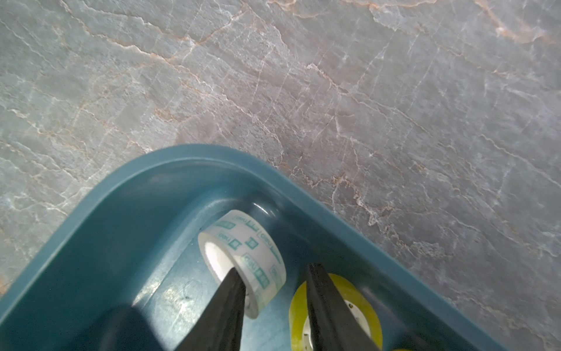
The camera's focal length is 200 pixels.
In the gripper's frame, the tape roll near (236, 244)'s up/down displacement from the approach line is twenty-two millimetres up.
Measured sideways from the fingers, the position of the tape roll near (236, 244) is eighteen millimetres left.
